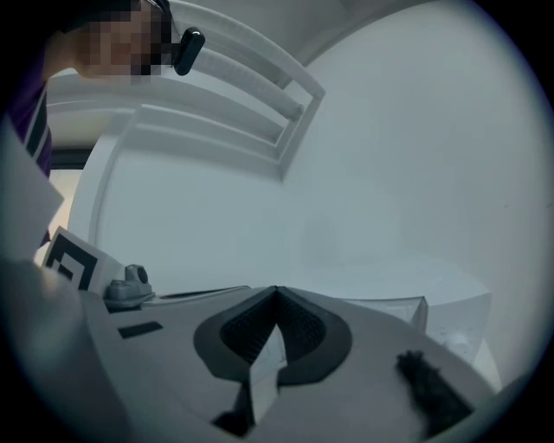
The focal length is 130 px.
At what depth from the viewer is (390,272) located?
14.68 inches

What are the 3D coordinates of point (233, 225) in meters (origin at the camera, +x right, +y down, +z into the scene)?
(-0.202, 0.021, 0.575)

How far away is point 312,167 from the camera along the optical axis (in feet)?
2.295

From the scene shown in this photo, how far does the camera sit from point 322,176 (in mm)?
646

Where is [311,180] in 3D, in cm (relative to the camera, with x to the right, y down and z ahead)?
(18.7, -22.6, 70.2)

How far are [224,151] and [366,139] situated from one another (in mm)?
727

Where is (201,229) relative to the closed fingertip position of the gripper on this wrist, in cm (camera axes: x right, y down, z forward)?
(-30.0, -1.7, 37.4)

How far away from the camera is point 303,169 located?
0.747 metres

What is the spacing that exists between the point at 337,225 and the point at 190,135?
88.3cm

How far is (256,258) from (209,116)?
92.1cm

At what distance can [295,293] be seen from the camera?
9.0 cm

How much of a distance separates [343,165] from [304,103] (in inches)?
24.64

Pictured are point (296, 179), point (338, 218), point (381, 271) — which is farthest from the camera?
point (296, 179)

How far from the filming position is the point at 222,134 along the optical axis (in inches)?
27.18

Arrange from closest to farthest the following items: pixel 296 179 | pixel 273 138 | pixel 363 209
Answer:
pixel 363 209 → pixel 296 179 → pixel 273 138

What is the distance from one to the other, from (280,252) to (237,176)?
0.474 metres

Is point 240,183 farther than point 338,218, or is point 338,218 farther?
point 240,183

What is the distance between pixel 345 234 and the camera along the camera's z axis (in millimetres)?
540

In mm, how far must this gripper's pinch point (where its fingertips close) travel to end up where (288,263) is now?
634

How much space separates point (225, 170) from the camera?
634mm

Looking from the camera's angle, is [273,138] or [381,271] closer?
[381,271]

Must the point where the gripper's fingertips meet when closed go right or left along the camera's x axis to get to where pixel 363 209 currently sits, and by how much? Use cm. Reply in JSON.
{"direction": "right", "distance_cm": 36.2}

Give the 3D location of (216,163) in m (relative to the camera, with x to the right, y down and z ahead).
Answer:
(-0.316, -0.295, 0.611)

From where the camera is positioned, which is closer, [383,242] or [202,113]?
[383,242]

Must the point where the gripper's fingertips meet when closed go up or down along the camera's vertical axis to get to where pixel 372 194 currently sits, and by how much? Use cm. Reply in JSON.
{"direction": "up", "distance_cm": 16.1}

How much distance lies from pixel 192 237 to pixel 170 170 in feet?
1.038

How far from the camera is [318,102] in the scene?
2.142 feet
